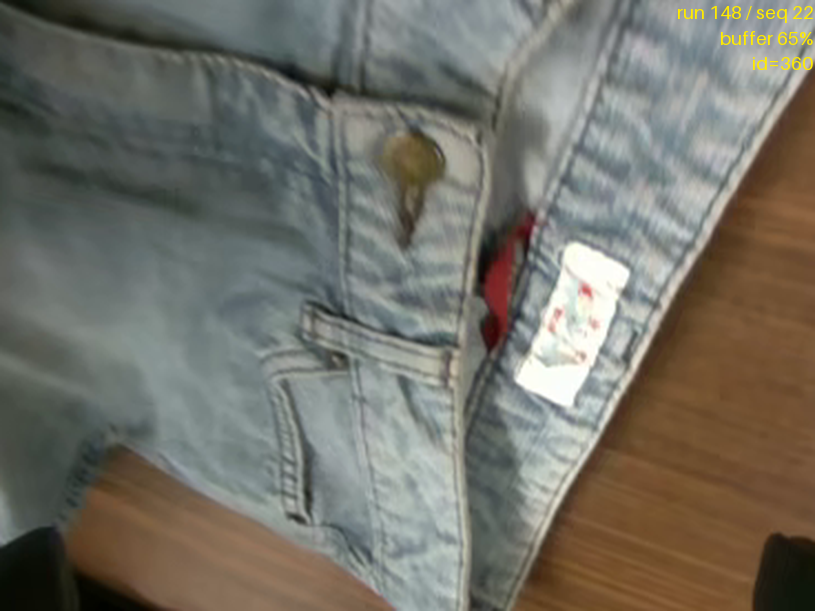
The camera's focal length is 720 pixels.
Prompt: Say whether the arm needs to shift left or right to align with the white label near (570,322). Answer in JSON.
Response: {"value": "right"}

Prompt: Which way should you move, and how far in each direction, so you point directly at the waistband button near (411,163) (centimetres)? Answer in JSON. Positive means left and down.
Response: {"left_cm": 0.6, "down_cm": -2.6}

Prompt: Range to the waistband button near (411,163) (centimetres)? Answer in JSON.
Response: {"value_cm": 18.9}

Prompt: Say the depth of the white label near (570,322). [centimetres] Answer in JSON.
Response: {"value_cm": 20.1}

